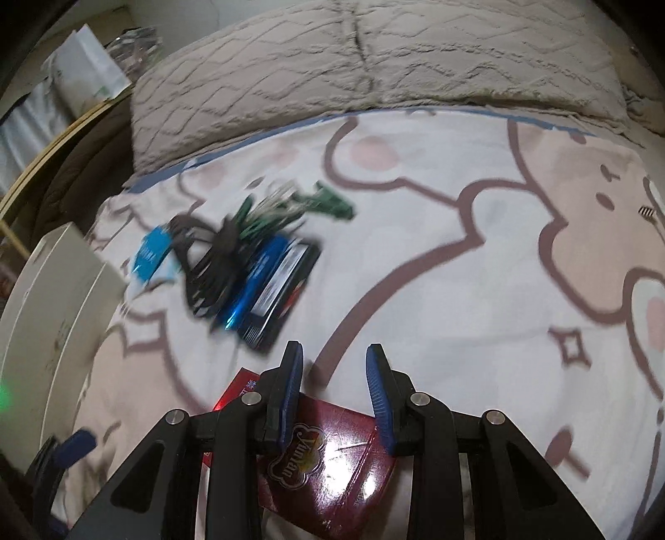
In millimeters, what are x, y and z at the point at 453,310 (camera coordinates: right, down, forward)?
(62, 13, 124)

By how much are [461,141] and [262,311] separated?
21.5 centimetres

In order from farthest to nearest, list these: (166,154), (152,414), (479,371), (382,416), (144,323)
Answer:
(166,154) > (144,323) > (152,414) > (479,371) > (382,416)

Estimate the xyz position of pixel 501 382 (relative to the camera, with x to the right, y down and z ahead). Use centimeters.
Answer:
(7.8, 4.5, 9.5)

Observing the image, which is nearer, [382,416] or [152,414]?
[382,416]

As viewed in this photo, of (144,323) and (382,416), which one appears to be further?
(144,323)

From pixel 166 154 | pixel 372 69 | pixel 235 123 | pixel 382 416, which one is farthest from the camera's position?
pixel 166 154

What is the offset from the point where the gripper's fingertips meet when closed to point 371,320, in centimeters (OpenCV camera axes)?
(1.8, -1.8, 0.4)

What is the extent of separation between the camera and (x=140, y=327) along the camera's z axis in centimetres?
19.0

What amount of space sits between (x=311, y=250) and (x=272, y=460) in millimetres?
125

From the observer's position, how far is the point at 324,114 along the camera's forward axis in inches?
15.59

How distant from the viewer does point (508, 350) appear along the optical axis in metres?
0.103

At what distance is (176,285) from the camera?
203mm

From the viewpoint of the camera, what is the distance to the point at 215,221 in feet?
0.785

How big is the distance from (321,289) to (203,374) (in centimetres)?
9.3

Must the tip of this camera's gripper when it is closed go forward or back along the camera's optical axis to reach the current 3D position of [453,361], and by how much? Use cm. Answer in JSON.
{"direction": "back", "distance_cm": 2.1}

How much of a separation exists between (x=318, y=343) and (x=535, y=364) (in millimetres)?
115

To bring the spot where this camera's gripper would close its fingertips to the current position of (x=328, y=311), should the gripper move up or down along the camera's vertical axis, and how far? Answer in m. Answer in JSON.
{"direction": "up", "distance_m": 0.022}

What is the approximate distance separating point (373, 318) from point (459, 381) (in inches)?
2.16

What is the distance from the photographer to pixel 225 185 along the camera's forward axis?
274 mm

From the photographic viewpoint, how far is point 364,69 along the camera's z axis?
0.369 meters

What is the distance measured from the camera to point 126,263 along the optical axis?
27.9 cm

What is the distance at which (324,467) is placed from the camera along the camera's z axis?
0.077 metres

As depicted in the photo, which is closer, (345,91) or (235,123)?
(345,91)

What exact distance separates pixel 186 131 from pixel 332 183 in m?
0.489

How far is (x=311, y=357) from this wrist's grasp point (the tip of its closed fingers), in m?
0.013

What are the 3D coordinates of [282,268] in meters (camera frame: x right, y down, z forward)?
(-0.033, -0.011, 0.162)
